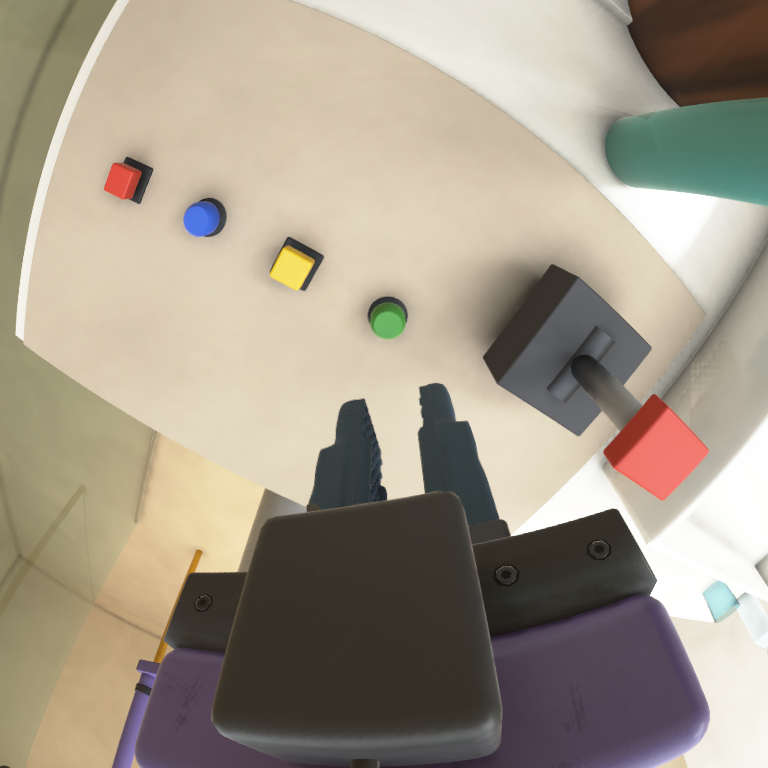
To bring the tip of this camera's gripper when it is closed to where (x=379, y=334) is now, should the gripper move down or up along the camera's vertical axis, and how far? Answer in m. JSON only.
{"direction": "up", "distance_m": 0.051}

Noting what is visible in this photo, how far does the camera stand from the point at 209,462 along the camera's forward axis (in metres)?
1.456

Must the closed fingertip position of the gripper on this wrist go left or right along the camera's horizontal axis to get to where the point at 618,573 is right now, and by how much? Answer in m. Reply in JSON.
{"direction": "right", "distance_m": 0.034}

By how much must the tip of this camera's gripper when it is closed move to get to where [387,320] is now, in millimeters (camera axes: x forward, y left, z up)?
(118, 4, 60)

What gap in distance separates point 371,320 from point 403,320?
2.3cm

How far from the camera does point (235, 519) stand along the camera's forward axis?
161.0 centimetres

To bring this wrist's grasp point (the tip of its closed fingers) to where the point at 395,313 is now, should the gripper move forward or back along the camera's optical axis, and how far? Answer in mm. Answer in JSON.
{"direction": "forward", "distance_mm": 116}

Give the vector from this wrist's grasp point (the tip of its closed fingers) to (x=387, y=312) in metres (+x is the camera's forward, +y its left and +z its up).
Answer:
(0.116, 0.004, 0.065)

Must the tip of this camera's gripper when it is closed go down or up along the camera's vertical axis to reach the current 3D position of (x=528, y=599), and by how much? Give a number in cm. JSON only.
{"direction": "down", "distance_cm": 2.1}

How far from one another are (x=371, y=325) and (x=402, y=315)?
0.024m

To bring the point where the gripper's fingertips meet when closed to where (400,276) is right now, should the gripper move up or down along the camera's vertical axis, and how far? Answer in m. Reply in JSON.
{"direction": "up", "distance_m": 0.095}

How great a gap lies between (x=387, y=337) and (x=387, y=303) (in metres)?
0.025

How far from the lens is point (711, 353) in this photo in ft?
0.946

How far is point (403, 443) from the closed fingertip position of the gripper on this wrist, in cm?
19.9

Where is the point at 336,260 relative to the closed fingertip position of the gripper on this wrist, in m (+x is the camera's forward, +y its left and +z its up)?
(0.119, 0.041, 0.106)

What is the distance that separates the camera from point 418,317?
11.71 inches

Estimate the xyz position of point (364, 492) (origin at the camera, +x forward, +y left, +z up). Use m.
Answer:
(0.106, 0.005, -0.030)

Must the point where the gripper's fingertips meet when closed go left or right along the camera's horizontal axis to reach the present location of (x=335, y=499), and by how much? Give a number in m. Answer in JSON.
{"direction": "left", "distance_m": 0.019}

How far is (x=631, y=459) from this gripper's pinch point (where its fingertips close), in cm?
10.8

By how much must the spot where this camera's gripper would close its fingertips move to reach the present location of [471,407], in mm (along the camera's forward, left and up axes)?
(178, -70, -6)
